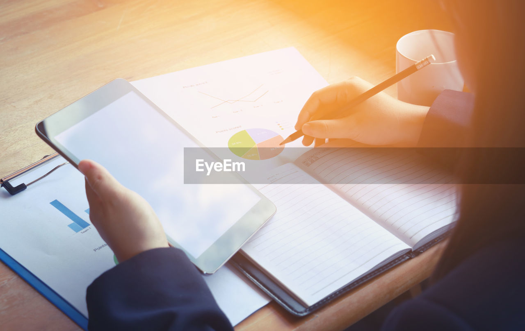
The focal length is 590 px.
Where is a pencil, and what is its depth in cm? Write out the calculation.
Location: (368, 93)
Endpoints: (279, 145), (433, 56)
Size in pixels = sqrt((433 - 279)^2 + (145 - 56)^2) = 178 px
Real size ≈ 18.4 cm
Depth = focal length * real size / size in pixels = 590 * 18.4 / 178 = 61.0 cm
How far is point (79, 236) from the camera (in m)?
0.53
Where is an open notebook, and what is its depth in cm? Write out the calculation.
Location: (344, 222)
Endpoints: (243, 271), (446, 173)
Size in pixels = sqrt((446 - 243)^2 + (271 - 173)^2) = 225 px
Real size ≈ 20.4 cm
Depth = focal length * real size / size in pixels = 590 * 20.4 / 225 = 53.5 cm
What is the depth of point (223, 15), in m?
0.83
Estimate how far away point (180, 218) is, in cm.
51.0
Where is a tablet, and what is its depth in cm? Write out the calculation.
Location: (157, 171)
Endpoints: (73, 104), (245, 240)
Size in pixels = sqrt((245 - 73)^2 + (240 - 104)^2) = 219 px
Real size ≈ 19.6 cm
Depth = focal length * real size / size in pixels = 590 * 19.6 / 219 = 52.8 cm
